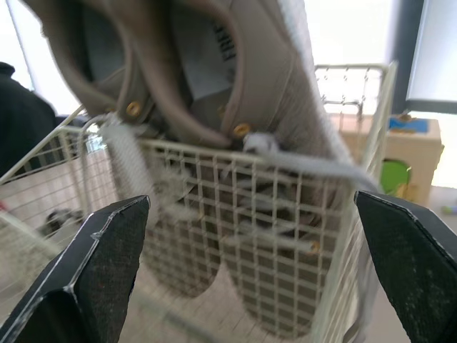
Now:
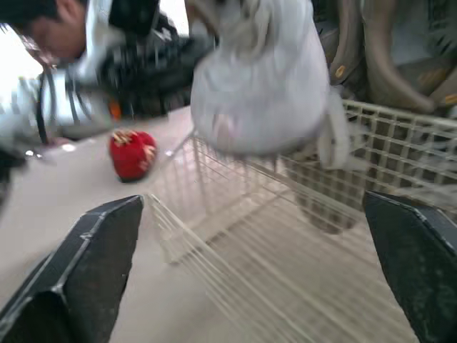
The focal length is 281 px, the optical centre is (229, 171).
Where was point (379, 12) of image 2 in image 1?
[145, 37]
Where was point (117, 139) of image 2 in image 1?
out of view
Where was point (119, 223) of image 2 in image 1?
on the gripper
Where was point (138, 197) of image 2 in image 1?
on the gripper
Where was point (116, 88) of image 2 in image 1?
out of view
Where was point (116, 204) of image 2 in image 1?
on the gripper
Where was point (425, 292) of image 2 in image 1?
on the gripper
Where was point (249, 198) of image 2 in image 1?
hidden
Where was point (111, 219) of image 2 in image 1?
on the gripper
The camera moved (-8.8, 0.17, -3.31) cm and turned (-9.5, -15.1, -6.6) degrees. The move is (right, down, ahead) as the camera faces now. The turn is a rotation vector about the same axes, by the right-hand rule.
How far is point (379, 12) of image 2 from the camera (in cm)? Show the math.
Same point in image 1: (145, 37)
Lens distortion: small
Without the rotation = (145, 37) rotated by (9.5, 15.1, 6.6) degrees = (236, -25)
Shift in x = 236 - 379 = -143 px
Pixels from centre = 236 - 229 = 7 px
Depth = (focal length × move right - pixels from centre × move ahead) / shift = (281 × (-8.8) - 7 × (-3.31)) / (-143) = (-2472.8 - (-23.17)) / (-143) = -2449.63 / (-143) = 17.1 cm
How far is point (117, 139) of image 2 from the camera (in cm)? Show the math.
Same point in image 1: out of view, so can't triangulate
Depth by eye ≈ 46.6 cm
